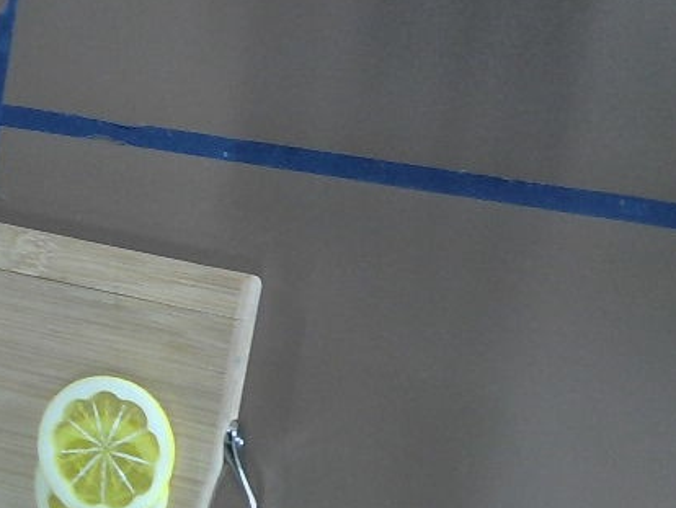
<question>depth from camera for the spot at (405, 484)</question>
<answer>~12.3 inches</answer>
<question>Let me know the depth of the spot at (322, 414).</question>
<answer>~12.5 inches</answer>
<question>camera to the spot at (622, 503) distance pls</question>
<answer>~11.9 inches</answer>
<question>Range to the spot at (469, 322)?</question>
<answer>~12.2 inches</answer>
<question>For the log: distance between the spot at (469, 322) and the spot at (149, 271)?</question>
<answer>~5.3 inches</answer>
